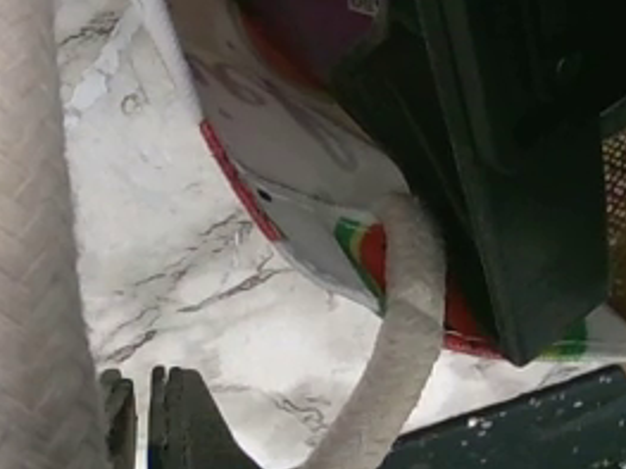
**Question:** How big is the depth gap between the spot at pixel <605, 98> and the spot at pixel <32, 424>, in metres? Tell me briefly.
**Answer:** Just about 0.061 m.

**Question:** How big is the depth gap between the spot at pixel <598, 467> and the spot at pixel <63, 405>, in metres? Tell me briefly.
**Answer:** Just about 0.336 m.

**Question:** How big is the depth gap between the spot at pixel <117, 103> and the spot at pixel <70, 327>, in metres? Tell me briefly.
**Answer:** Just about 0.210 m.

